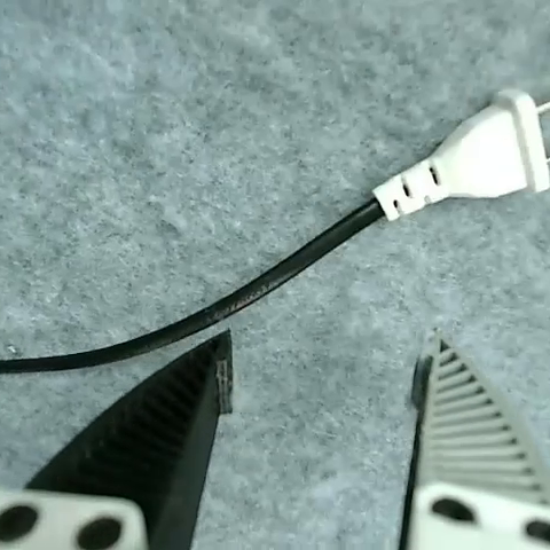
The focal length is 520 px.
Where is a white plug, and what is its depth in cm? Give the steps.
Pixel: (493, 155)
Opposite edges: (477, 113), (494, 196)
Span in pixels = sqrt((494 - 477)^2 + (196 - 113)^2) = 85 px
Actual span: about 2.0 cm
Depth = focal length * actual span / span in pixels = 520 * 2.0 / 85 = 12.2 cm
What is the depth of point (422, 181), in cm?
12.5
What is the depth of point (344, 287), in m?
0.148
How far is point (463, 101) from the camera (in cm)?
12.7
